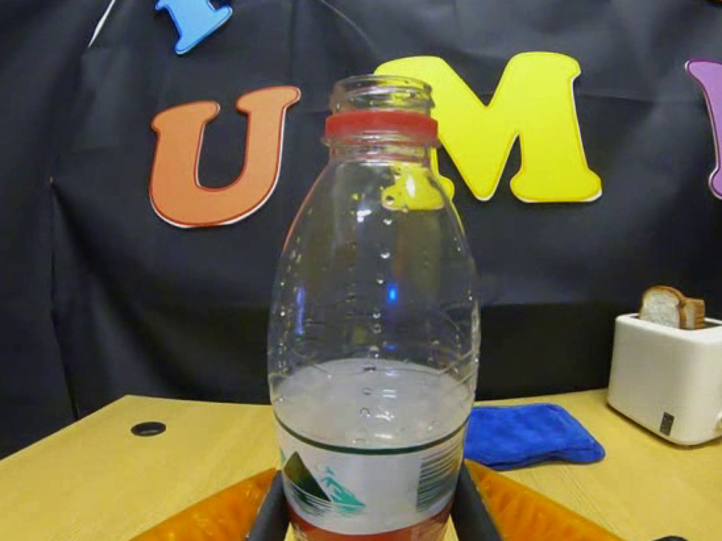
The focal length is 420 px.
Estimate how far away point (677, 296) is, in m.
0.412
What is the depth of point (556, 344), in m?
0.554
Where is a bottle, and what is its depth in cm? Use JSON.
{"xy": [373, 334], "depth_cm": 9.3}
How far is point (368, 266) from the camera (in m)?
0.094
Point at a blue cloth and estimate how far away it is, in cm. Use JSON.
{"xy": [526, 433], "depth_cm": 42.6}
